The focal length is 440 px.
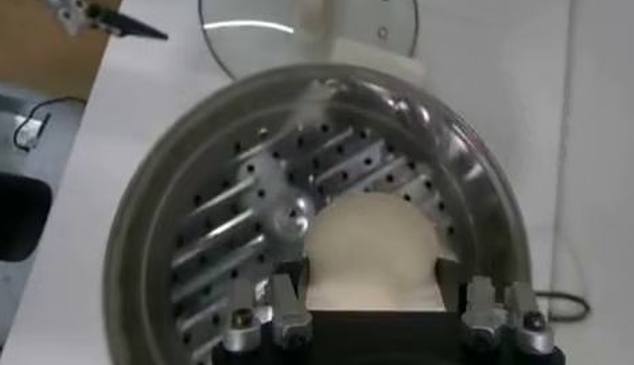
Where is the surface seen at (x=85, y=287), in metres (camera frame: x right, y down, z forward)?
(-0.238, 0.108, 0.478)

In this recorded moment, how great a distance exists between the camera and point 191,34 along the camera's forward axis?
21.00 inches

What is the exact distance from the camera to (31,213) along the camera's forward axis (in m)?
0.966

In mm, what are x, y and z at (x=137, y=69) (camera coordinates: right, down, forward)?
(-207, -132, 523)

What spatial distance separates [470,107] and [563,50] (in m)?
0.170

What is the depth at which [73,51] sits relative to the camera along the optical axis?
1235mm

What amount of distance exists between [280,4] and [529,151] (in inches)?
14.53

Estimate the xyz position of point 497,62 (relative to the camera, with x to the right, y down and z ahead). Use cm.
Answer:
(24.1, -16.0, 56.5)

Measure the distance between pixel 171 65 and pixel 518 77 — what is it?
17.39 inches

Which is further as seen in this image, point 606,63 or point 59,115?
point 59,115

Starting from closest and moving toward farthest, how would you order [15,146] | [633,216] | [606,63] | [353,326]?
1. [353,326]
2. [633,216]
3. [606,63]
4. [15,146]

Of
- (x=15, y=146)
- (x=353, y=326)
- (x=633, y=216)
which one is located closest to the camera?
(x=353, y=326)

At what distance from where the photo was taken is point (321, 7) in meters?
0.521

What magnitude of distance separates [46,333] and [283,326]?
0.424 metres

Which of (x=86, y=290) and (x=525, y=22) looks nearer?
(x=86, y=290)

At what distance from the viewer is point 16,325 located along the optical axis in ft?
1.535

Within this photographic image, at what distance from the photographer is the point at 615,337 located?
436 mm

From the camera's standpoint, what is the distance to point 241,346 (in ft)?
0.481

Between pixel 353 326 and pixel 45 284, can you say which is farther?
pixel 45 284

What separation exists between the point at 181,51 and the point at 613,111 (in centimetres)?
52.3

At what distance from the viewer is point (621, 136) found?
0.477 m

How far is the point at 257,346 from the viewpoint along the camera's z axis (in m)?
0.150

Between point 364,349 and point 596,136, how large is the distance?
513 mm
